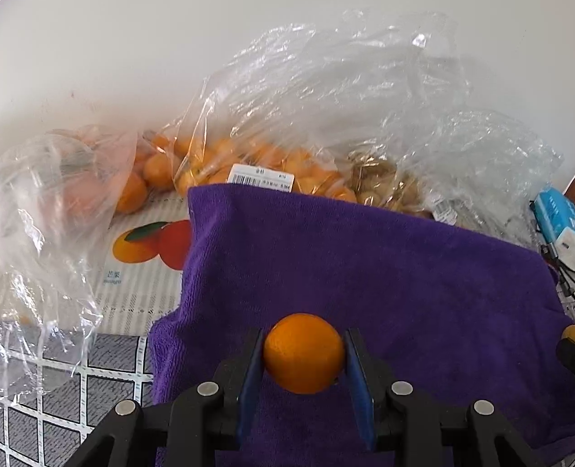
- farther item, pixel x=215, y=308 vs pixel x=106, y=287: Pixel x=106, y=287.
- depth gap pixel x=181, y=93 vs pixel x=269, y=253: 6.3 cm.
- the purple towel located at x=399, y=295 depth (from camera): 19.7 cm.
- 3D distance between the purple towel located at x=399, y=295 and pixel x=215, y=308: 13.5 cm.
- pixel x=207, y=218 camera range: 19.5 cm.
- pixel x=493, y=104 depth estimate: 27.0 cm.
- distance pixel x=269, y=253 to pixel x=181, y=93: 20.7 cm.
